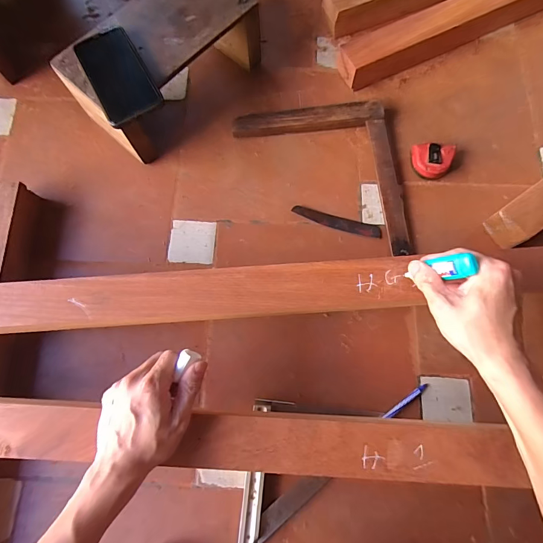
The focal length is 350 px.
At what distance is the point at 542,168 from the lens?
22.74 inches

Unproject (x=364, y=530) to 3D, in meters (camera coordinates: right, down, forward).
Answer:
(0.118, 0.328, 0.441)

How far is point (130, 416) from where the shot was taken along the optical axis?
340 millimetres

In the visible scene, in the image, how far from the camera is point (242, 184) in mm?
578

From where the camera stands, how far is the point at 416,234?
549mm

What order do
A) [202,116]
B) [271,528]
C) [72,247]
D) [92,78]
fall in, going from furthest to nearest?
[202,116], [72,247], [92,78], [271,528]

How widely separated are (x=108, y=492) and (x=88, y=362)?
21.5 cm

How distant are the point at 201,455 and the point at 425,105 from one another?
2.092 feet

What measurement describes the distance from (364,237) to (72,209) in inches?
18.61

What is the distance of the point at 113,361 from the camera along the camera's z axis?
49.2 cm

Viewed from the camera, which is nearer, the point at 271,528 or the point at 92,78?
the point at 271,528

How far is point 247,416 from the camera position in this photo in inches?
15.22

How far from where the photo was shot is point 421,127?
600mm

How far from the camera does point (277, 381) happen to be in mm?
487

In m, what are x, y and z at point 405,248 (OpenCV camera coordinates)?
(0.204, -0.035, 0.532)

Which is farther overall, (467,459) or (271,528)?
(271,528)

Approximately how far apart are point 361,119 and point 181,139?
0.31 meters

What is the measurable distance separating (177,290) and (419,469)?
331mm

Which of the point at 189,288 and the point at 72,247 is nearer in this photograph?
the point at 189,288

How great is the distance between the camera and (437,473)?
1.205 feet

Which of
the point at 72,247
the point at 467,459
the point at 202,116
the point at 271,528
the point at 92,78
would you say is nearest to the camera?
the point at 467,459

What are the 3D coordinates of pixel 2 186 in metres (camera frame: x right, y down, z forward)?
(-0.408, -0.130, 0.530)

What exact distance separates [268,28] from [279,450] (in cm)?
71.9
